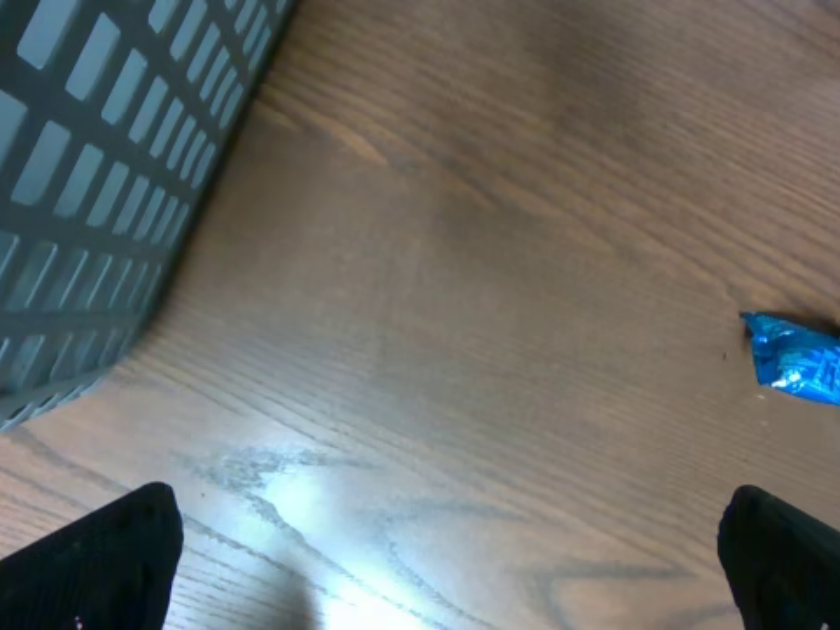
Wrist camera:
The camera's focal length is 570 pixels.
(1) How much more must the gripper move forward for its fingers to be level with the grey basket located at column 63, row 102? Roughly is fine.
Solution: 12 cm or so.
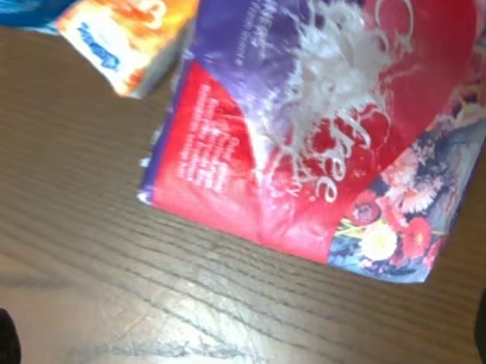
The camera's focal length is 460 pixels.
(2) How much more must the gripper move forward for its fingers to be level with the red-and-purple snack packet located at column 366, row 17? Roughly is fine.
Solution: 9 cm or so.
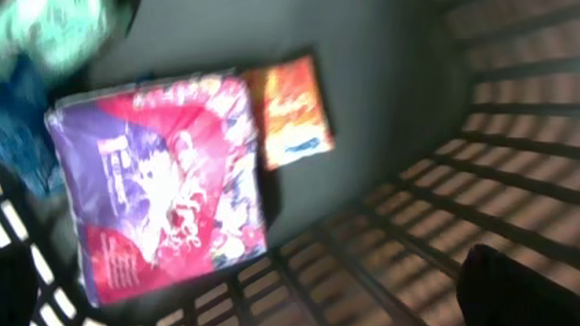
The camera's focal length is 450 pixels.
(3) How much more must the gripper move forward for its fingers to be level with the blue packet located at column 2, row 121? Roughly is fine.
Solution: 16 cm or so.
